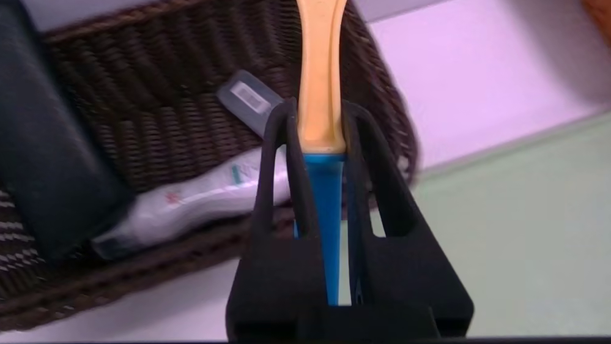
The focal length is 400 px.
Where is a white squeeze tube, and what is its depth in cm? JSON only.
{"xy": [192, 207], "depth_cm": 27.6}
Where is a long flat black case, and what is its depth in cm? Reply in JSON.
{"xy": [14, 122], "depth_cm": 25.7}
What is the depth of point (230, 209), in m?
0.277
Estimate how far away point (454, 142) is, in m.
0.335
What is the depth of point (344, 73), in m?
0.291
